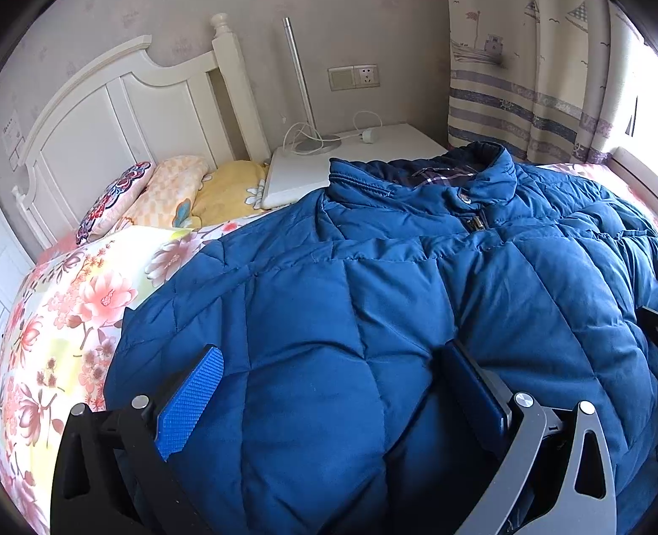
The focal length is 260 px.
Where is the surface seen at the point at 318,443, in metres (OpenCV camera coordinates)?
(-0.004, 0.059, 0.074)

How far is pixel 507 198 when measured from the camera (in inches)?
6.87

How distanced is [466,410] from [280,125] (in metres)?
0.938

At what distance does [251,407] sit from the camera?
0.284ft

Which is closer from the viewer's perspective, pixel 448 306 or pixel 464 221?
pixel 448 306

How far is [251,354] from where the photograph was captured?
10.4 centimetres

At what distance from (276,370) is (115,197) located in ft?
2.549

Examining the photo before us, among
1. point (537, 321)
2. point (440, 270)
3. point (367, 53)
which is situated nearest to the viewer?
point (537, 321)

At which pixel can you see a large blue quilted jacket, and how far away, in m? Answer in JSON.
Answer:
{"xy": [415, 298], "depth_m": 0.110}

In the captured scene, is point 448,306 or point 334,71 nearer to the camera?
point 448,306

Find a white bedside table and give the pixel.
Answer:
(350, 155)

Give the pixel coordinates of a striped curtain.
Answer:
(542, 79)

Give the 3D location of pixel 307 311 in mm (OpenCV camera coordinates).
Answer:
(-9, 19, 110)

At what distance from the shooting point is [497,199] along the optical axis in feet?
0.576

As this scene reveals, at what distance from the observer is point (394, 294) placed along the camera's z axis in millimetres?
111

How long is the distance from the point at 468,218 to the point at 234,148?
0.866 metres

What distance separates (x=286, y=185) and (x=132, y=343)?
0.573 m

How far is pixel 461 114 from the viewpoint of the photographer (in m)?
0.579

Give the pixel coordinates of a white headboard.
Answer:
[119,104]

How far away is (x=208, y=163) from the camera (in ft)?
2.690

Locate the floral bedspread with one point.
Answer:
[77, 298]

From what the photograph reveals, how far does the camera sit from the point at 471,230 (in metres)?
0.167
